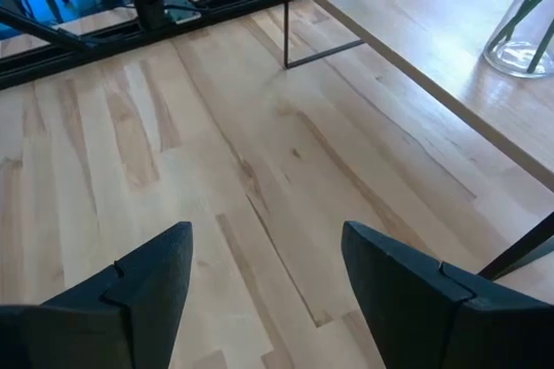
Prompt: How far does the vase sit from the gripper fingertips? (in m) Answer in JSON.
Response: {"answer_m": 0.296}

